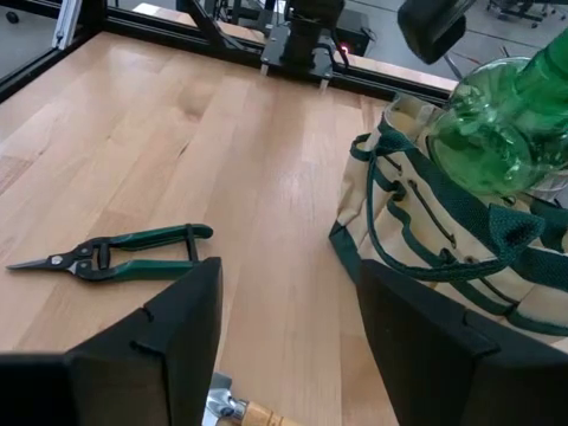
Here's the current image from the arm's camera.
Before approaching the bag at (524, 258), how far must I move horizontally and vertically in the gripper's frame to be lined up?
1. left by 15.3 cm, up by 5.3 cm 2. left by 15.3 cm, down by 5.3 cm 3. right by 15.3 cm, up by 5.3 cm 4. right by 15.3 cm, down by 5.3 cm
4.

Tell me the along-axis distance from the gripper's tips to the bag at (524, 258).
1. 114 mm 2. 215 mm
1.

